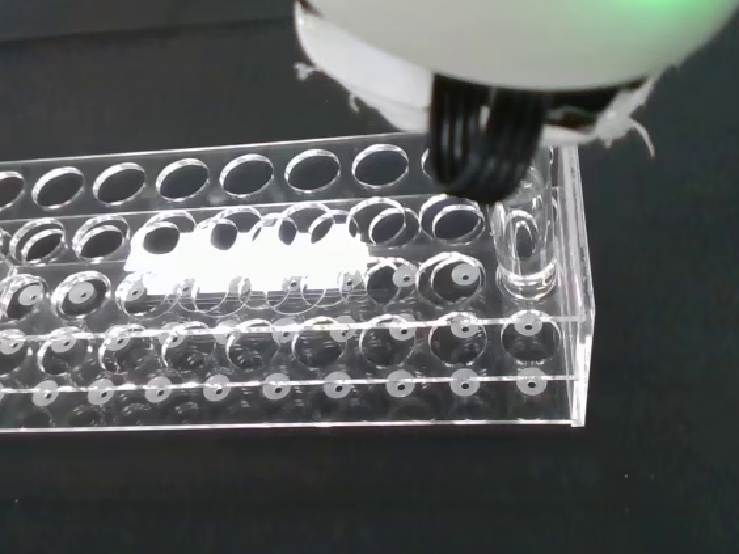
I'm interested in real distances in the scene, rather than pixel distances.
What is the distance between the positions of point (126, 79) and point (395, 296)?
0.233 m

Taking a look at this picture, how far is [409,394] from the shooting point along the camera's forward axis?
0.294 m

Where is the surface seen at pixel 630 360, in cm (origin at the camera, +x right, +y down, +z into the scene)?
(9.4, 3.0, 28.8)

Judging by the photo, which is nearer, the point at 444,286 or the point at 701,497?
the point at 701,497

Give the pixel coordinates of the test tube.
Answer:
[528, 237]

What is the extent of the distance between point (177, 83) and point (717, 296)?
11.20 inches

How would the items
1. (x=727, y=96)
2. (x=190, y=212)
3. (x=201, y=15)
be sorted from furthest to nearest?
(x=201, y=15) → (x=727, y=96) → (x=190, y=212)

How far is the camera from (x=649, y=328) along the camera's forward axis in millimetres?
294

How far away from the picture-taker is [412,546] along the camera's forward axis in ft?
0.862

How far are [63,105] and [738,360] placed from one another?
34.8 centimetres

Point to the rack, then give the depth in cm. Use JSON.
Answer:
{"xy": [275, 350], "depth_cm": 30.7}

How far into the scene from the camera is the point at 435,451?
0.921ft

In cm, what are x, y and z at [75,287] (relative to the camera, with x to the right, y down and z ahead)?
(-10.8, 0.4, 29.5)

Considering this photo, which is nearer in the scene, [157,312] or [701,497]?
[701,497]

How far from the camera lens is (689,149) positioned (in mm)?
340

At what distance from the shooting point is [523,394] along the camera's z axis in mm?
286

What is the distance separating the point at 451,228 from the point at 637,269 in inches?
3.03

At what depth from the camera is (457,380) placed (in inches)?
11.40

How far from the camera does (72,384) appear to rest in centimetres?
31.5
